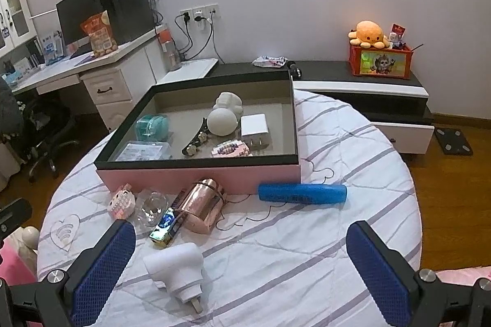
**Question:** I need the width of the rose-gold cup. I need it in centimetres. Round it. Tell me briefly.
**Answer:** My estimate is 4 centimeters.

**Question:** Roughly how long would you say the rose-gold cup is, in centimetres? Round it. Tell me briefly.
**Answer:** My estimate is 6 centimeters.

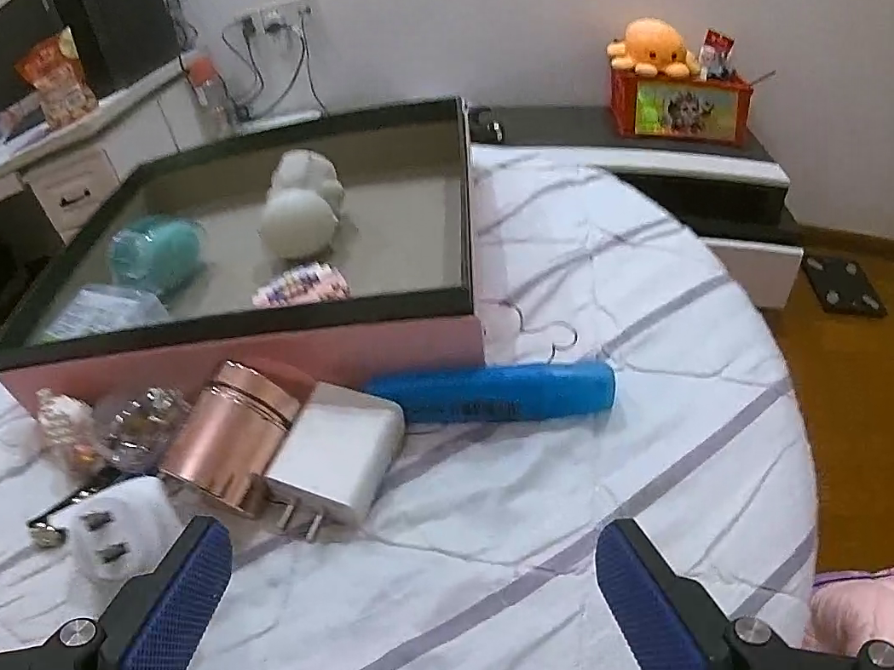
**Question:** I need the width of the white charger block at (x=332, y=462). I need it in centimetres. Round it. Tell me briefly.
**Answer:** My estimate is 4 centimeters.

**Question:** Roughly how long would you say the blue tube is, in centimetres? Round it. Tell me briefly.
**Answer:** My estimate is 9 centimeters.

